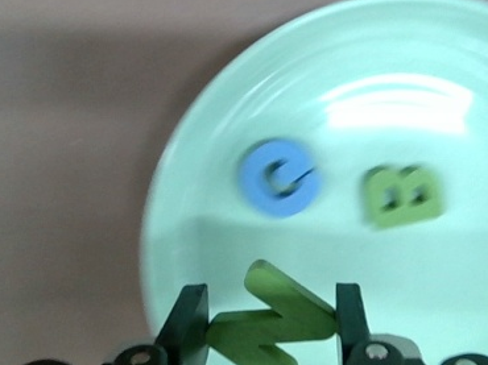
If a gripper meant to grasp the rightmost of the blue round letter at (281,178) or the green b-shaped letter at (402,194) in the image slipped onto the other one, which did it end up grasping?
the blue round letter
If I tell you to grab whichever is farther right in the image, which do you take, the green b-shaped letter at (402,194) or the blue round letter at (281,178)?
the green b-shaped letter
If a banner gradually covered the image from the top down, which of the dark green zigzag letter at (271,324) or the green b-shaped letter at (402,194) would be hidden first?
the green b-shaped letter
